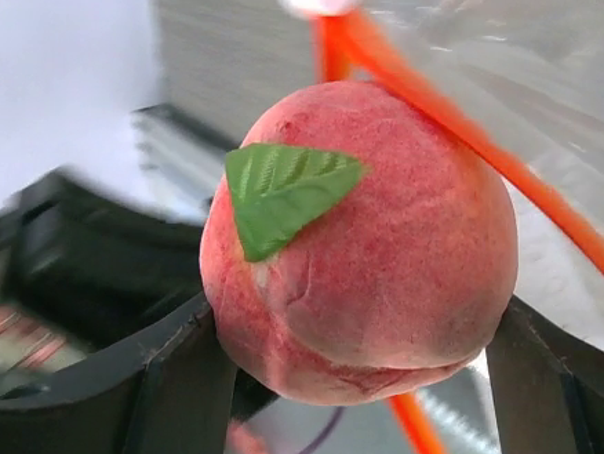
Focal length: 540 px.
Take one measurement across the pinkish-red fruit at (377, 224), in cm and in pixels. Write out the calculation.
Actual size ≈ 6.5 cm
Opposite edges: (265, 385), (443, 131)
Size in the image = √((443 − 265)² + (385 − 131)²) = 310 px
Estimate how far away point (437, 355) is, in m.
0.109
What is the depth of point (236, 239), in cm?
10.8
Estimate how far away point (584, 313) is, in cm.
33.8
